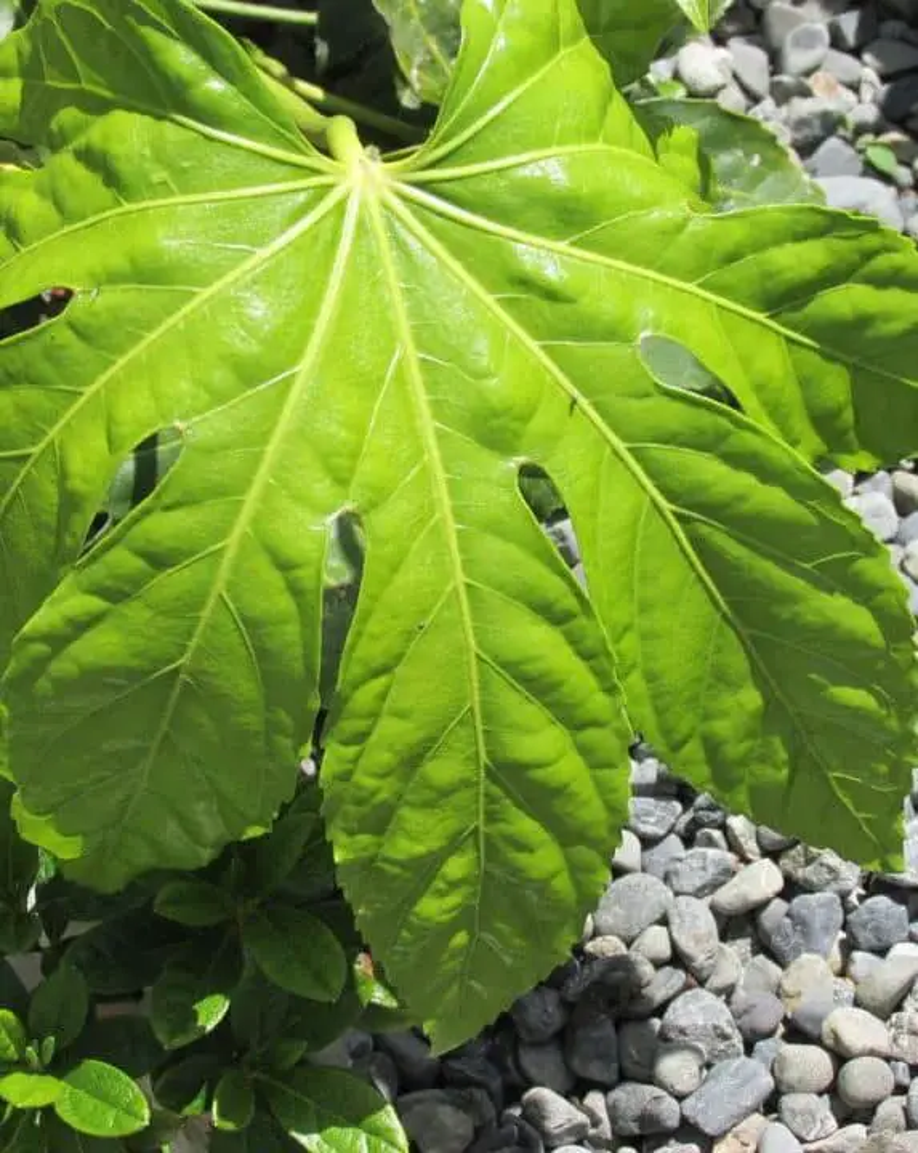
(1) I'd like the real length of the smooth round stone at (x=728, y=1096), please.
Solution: Around 33mm
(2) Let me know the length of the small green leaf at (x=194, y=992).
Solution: Around 41mm
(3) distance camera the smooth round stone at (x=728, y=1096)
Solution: Around 881mm
